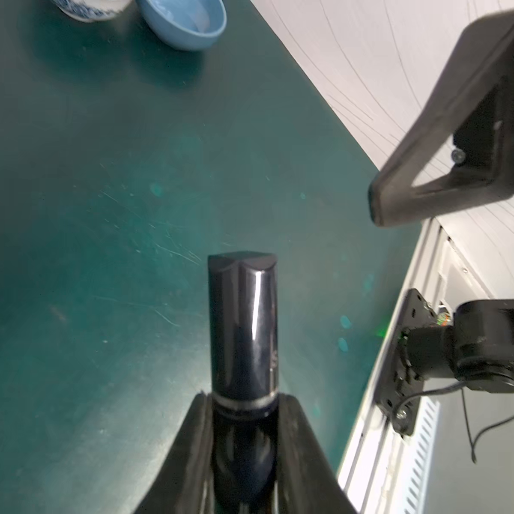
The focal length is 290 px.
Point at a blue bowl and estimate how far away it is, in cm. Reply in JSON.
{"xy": [178, 27], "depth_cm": 32.0}
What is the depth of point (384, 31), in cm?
44.5
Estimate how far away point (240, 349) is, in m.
0.074
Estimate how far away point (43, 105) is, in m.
0.260
